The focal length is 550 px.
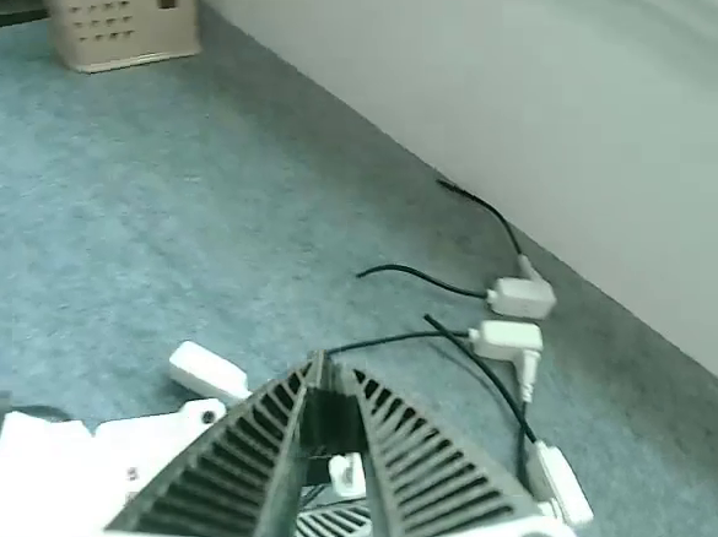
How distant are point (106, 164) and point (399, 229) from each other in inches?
10.49

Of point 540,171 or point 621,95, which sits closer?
point 621,95

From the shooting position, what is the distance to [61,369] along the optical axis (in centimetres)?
37.3

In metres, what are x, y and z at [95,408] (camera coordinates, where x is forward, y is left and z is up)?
(0.361, 0.167, -0.089)

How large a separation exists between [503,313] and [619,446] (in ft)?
0.443

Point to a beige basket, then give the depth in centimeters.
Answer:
(120, 17), 55.6 centimeters

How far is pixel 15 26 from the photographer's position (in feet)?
1.953

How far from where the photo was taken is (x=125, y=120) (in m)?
0.537

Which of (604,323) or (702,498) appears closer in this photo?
(702,498)

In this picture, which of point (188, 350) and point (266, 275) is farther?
point (266, 275)

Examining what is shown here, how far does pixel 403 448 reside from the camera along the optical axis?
92mm

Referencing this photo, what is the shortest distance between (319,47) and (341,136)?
118mm

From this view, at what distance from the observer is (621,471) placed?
1.337 ft

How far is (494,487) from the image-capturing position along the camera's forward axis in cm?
8.3

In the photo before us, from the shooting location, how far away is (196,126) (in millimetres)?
552

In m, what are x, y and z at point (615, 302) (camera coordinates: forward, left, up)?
(0.520, -0.244, -0.032)

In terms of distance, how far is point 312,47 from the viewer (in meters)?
0.632

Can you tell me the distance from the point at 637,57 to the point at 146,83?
1.512 ft
